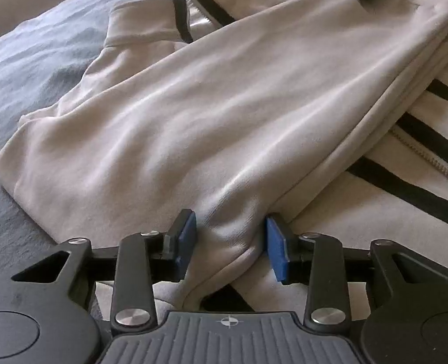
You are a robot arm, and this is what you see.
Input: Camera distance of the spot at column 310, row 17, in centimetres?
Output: Roughly 26.2 centimetres
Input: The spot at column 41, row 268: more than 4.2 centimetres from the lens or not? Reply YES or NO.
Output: YES
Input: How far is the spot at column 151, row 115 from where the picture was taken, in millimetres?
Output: Roughly 211 millimetres
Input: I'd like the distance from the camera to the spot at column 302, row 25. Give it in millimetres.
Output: Roughly 257 millimetres
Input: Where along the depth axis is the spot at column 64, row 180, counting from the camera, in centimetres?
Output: Roughly 19.2 centimetres
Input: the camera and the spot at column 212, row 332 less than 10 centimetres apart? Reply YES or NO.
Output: YES
